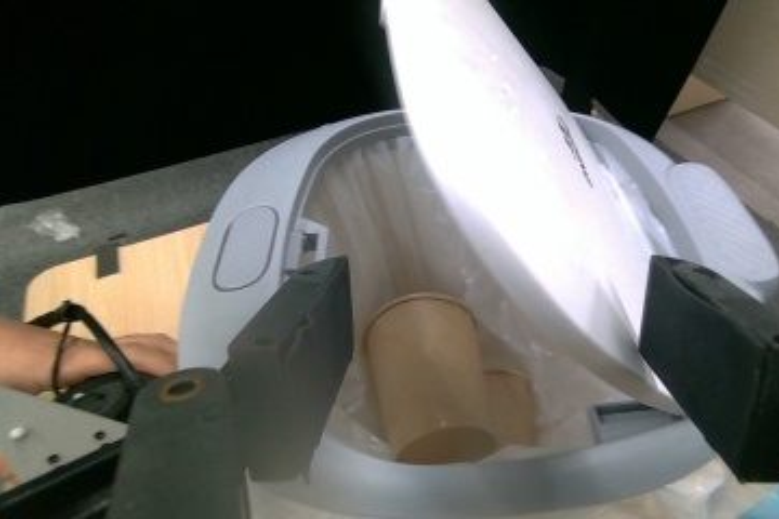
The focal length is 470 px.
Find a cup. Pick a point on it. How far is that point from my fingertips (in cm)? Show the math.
Where the fingertips would meet: at (493, 286), depth ~ 11.2 cm
Cup: at (423, 357), depth ~ 24.0 cm
Ahead = object depth - fingertip depth = 24.0 - 11.2 = 12.8 cm
Right of the fingertips ~ -2.6 cm
Down from the fingertips ~ 4.4 cm
Straight-line distance = sqrt(ahead**2 + right**2 + down**2) = sqrt(12.8**2 + (-2.6)**2 + 4.4**2) = 13.8 cm
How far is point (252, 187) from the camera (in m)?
0.200
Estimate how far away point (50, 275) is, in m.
0.471
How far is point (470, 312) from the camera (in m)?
0.275
